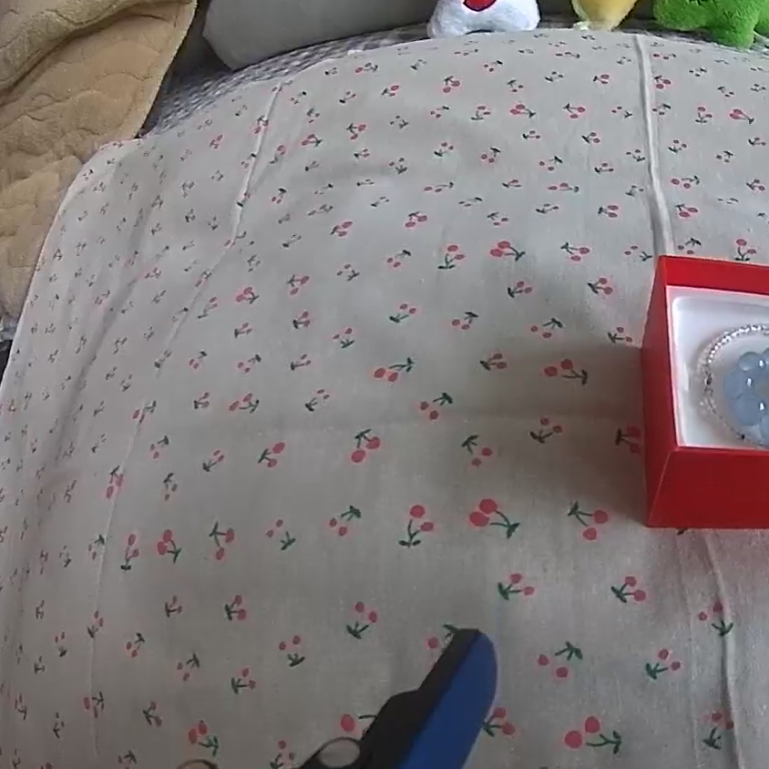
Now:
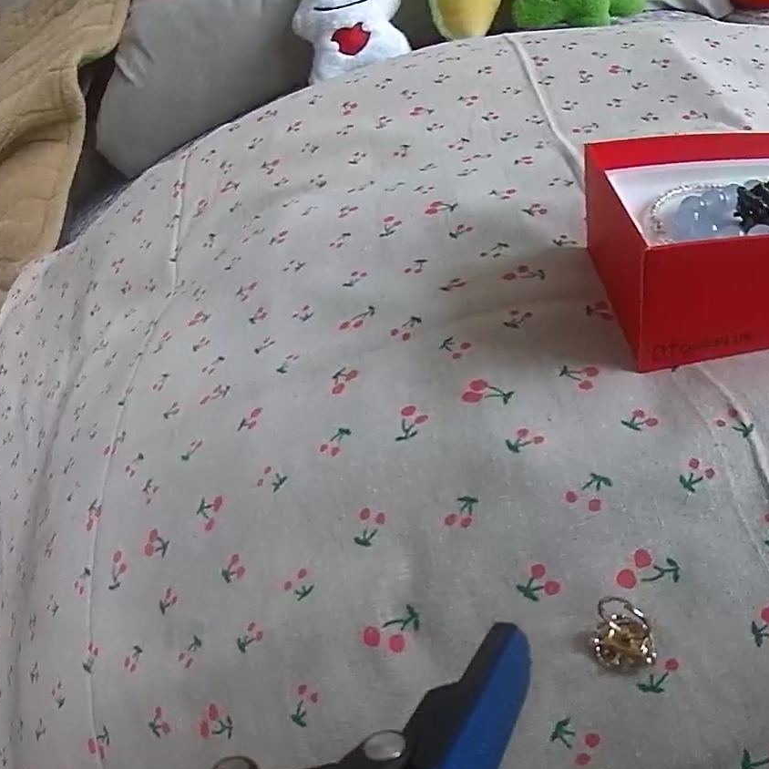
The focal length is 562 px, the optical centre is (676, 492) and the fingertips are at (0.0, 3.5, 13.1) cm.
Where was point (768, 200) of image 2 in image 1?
out of view
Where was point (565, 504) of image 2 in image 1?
[536, 665]
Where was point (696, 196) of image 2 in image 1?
[759, 348]
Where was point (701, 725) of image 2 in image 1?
out of view
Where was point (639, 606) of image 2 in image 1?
[576, 768]
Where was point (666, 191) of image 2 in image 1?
[732, 328]
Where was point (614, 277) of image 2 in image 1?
[653, 410]
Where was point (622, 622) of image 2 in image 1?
out of view
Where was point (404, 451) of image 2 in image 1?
[404, 558]
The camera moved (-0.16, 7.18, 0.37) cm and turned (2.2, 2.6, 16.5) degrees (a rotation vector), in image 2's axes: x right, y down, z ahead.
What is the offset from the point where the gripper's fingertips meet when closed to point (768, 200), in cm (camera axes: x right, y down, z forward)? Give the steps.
Same point in image 1: out of view, so can't triangulate
Depth ≈ 19.9 cm
Right of the camera ≈ 3.7 cm
Down from the camera ≈ -11.5 cm
Offset = (right, down, depth) − fingertips = (3.7, -11.5, 19.9) − (0.0, 3.5, 13.1) = (3.7, -15.0, 6.8) cm
If I closed now, would that point be between the fingertips? no
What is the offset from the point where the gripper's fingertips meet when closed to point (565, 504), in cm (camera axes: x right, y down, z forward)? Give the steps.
Same point in image 1: (536, 665)
Lens distortion: small
With the camera's turn undone = (536, 665) rotated by (-2.2, -2.6, -16.5) degrees = (566, 728)
Parallax in y = 728 − 504 = 224 px
Pixels from centre = 728 − 492 = 236 px
Depth = (focal length × move down − pixels from centre × move ahead) / parallax = (562 × 7.18 − 236 × 0.37) / 224 = (4035.16 − 87.32) / 224 = 3947.84 / 224 = 17.6 cm
Right of the camera = (x − centre x) × depth / focal length = (565 − 676) × 17.6 / 562 = -3.5 cm
Down from the camera = (y − centre y) × depth / focal length = (504 − 492) × 17.6 / 562 = 0.4 cm
Offset = (right, down, depth) − fingertips = (-3.5, 0.4, 17.6) − (0.0, 3.5, 13.1) = (-3.5, -3.1, 4.5) cm
If I closed now, would that point be between the fingertips? no
